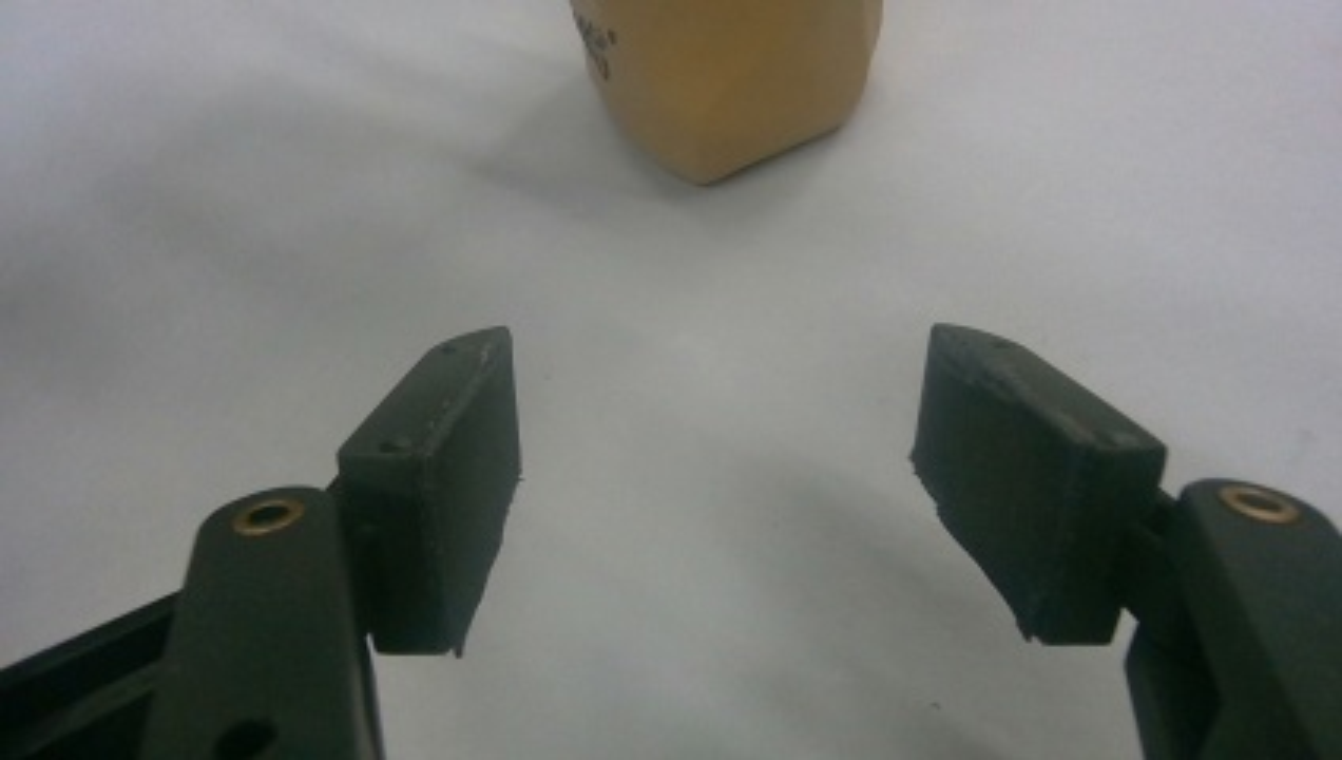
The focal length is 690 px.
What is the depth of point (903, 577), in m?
0.120
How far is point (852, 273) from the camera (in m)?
0.155
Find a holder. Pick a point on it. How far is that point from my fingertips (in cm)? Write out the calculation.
Where the fingertips would meet: pixel (724, 420), depth ≈ 11.2 cm
Holder: pixel (735, 80), depth ≈ 14.8 cm
Ahead = object depth − fingertip depth = 14.8 − 11.2 = 3.6 cm
Right of the fingertips ≈ 0.5 cm
Down from the fingertips ≈ -7.1 cm
Distance = √(ahead² + right² + down²) = √(3.6² + 0.5² + (-7.1)²) = 8.0 cm
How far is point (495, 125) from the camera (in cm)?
20.3
